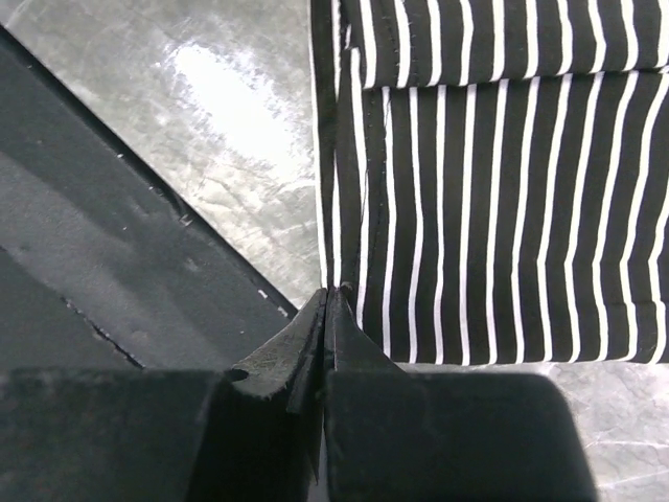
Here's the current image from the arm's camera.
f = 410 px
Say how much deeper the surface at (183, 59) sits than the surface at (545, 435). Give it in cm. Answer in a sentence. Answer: The offset in depth of the surface at (183, 59) relative to the surface at (545, 435) is 11.0 centimeters.
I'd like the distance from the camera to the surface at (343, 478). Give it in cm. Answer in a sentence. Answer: Judging by eye, the surface at (343, 478) is 2.9 centimeters from the camera.
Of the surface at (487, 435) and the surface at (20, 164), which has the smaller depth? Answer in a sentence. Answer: Of the two, the surface at (487, 435) and the surface at (20, 164), the one nearest the camera is the surface at (487, 435).
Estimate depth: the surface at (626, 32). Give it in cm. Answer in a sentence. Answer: The distance from the camera to the surface at (626, 32) is 12.3 centimeters.
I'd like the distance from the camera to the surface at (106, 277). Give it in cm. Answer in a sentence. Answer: The range from the camera to the surface at (106, 277) is 16.4 centimeters.
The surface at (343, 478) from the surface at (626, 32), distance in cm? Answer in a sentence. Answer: The straight-line distance between the surface at (343, 478) and the surface at (626, 32) is 15.1 centimeters.
